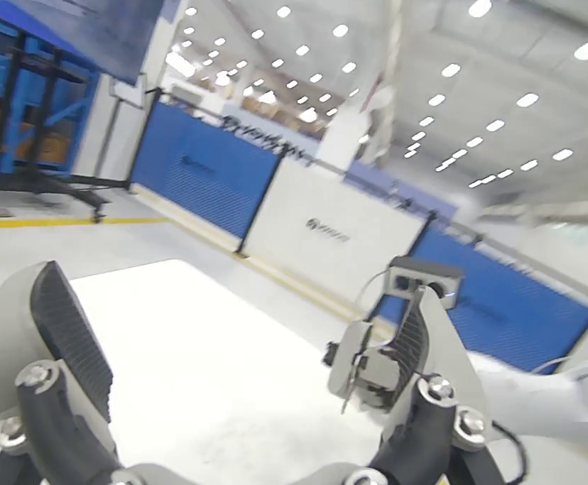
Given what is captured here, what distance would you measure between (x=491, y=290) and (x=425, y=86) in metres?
3.90

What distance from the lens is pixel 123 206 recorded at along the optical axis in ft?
9.83

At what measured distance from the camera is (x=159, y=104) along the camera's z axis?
329.2 centimetres

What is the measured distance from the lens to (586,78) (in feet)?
13.02

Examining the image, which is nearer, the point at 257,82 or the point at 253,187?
the point at 253,187

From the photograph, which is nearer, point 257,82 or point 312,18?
point 312,18

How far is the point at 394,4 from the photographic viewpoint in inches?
156.74

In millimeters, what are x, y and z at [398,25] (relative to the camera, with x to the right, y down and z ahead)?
(1237, -2576, 4324)

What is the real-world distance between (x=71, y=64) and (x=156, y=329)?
2905 mm

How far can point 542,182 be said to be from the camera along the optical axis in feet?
18.88

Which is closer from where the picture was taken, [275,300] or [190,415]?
[190,415]

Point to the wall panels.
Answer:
[334,227]

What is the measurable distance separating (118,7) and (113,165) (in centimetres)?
149.3

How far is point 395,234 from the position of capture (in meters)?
2.95

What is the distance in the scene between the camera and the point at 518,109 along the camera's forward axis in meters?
4.97

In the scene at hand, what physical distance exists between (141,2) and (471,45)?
3825 mm

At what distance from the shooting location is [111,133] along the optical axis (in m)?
3.06

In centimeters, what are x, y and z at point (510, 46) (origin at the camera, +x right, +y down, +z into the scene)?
(242.7, -220.0, 412.0)
